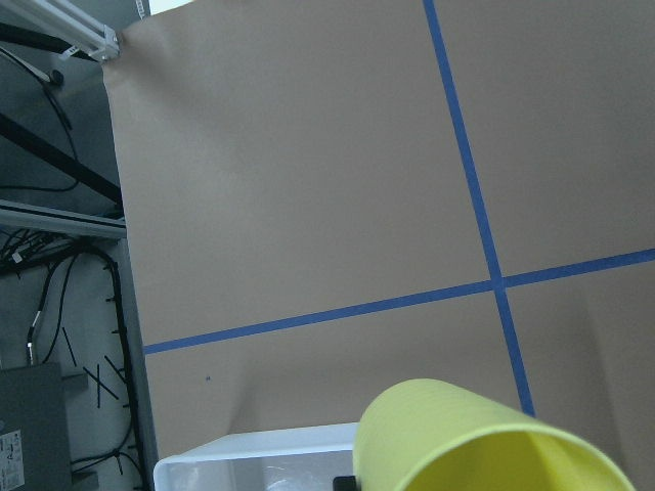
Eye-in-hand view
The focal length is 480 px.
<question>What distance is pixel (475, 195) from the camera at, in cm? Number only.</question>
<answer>44.4</answer>
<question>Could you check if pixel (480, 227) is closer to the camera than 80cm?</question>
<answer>Yes</answer>
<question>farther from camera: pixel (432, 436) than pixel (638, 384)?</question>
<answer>No</answer>
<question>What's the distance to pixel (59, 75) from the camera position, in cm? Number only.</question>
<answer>170.1</answer>
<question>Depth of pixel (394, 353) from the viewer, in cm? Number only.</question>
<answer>45.8</answer>
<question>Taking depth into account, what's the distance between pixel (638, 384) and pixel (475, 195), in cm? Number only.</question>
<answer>20.8</answer>
